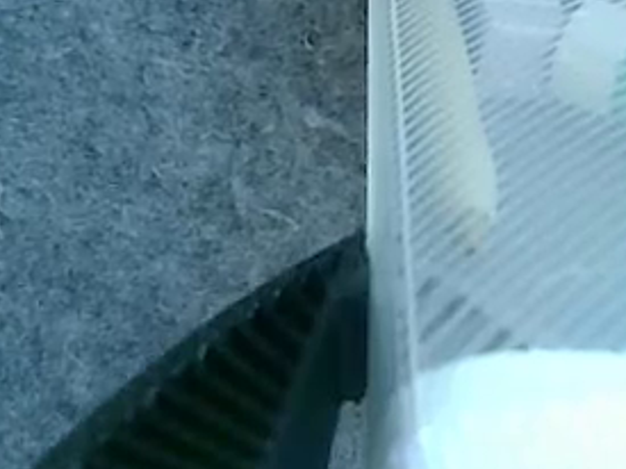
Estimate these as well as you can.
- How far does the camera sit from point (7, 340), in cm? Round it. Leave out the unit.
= 25
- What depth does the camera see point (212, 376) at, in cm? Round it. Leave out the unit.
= 11
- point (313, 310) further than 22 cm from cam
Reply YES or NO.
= NO
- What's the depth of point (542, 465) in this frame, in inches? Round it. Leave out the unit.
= 4
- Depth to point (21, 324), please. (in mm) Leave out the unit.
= 254
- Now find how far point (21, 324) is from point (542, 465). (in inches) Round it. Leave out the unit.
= 7
